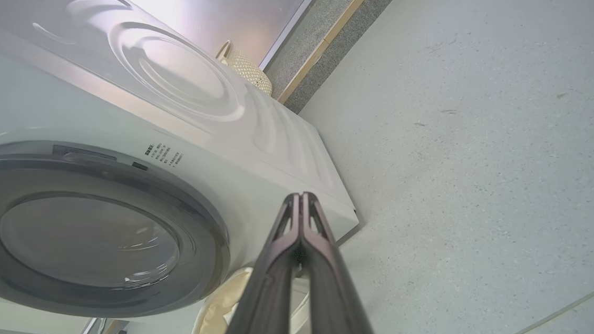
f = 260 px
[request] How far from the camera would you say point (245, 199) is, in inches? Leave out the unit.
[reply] 17.8
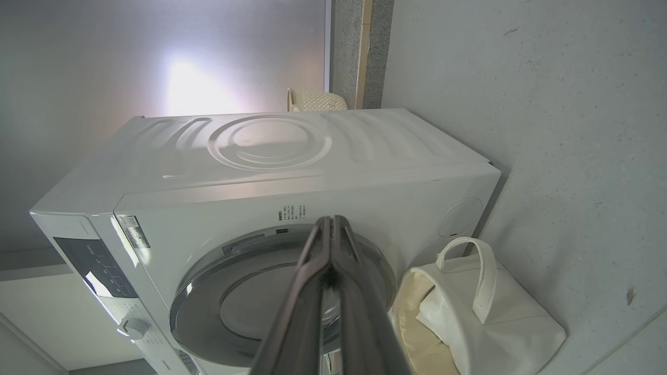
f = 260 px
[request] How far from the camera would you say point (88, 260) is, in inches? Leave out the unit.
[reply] 15.0
